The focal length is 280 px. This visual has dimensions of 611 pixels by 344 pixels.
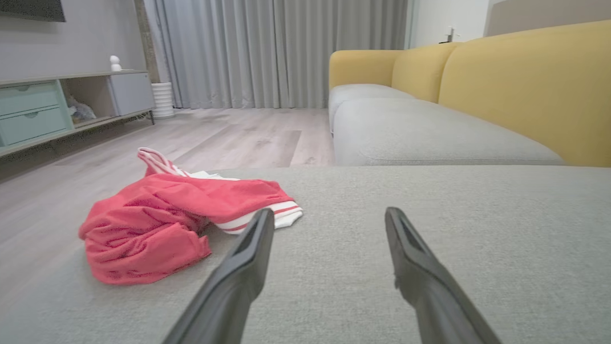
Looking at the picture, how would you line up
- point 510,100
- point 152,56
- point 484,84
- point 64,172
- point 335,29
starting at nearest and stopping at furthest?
point 510,100
point 484,84
point 64,172
point 152,56
point 335,29

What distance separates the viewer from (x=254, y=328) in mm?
195

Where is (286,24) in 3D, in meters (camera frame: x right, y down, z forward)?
(-0.228, -1.804, 3.587)

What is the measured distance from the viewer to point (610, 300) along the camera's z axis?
0.600 ft

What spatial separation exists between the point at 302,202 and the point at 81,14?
3159mm

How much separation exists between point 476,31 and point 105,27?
315.8 cm

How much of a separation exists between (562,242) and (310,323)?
26.0 centimetres

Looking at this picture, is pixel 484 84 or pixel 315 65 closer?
pixel 484 84

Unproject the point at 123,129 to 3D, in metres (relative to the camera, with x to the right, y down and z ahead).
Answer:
(-1.701, -0.391, 2.762)

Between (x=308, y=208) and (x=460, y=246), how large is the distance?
0.172m

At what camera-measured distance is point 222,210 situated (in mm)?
281

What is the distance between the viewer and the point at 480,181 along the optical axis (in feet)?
1.288

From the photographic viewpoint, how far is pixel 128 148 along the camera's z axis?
214.0 centimetres

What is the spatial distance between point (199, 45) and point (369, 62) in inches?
87.55

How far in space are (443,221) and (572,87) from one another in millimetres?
754

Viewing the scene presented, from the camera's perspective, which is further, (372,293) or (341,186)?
(341,186)

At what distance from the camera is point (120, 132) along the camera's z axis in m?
2.670

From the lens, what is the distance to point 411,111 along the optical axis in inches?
42.15

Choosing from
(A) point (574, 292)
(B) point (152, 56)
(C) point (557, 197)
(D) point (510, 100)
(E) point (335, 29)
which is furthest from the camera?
(E) point (335, 29)

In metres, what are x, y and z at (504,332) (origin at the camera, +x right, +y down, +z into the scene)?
(0.140, 0.113, 0.172)

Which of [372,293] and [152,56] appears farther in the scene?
[152,56]

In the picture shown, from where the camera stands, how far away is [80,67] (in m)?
2.494

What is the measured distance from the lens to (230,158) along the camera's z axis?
1.824 m
